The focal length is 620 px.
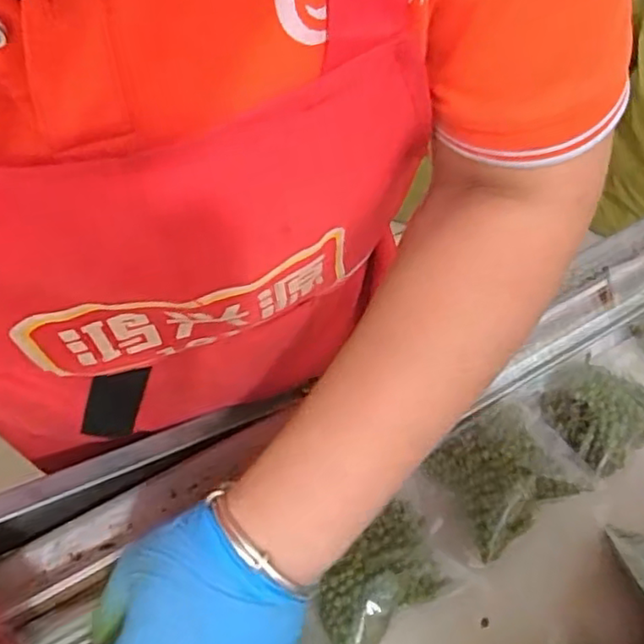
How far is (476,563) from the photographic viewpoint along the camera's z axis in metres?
0.371

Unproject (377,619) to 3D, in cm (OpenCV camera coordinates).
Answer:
(3.1, 16.1, 36.2)

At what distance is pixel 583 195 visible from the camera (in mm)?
262

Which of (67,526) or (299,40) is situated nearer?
(299,40)

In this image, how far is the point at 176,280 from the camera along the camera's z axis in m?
0.245

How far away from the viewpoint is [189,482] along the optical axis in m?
0.451

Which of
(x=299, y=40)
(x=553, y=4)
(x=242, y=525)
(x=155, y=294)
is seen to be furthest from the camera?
(x=242, y=525)

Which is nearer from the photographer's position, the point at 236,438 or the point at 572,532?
the point at 572,532

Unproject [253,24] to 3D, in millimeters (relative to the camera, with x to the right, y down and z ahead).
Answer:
(-20, -87, 174)

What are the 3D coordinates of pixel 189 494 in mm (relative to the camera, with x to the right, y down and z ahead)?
(-88, 115, 448)

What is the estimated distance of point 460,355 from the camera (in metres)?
0.267

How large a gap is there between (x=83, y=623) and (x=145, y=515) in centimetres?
7.6

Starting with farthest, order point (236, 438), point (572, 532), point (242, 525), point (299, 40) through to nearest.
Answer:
point (236, 438)
point (572, 532)
point (242, 525)
point (299, 40)

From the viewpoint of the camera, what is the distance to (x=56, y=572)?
419mm

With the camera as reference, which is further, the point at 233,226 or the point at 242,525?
the point at 242,525

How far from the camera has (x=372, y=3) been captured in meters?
0.175

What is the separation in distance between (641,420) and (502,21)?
0.963ft

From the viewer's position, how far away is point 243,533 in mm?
284

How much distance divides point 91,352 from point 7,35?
155 millimetres

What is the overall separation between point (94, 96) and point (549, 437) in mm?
335

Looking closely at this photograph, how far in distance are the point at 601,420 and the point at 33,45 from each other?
37.6 centimetres

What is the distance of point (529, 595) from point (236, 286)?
0.871 ft

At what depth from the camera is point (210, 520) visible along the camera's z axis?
29.3 centimetres
